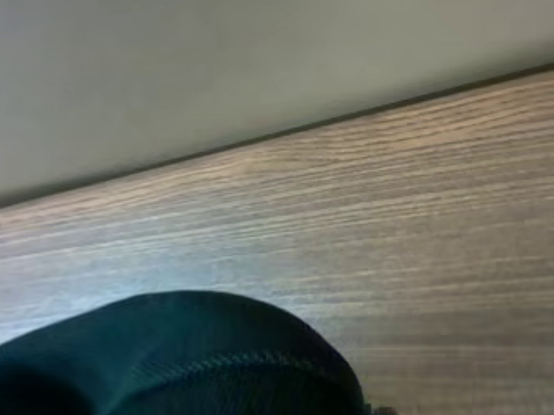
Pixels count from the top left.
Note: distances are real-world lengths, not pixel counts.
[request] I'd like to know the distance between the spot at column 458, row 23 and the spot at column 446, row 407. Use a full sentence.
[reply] The estimated distance from the spot at column 446, row 407 to the spot at column 458, row 23 is 15.6 cm.
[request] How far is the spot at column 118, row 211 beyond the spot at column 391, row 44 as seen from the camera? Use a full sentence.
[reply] The distance from the camera to the spot at column 118, row 211 minus the distance to the spot at column 391, row 44 comes out to 10.7 cm.
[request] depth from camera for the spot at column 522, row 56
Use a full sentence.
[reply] The spot at column 522, row 56 lies at roughly 22.5 cm from the camera.
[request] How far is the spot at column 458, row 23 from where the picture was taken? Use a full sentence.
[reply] The spot at column 458, row 23 sits 20.0 cm from the camera.
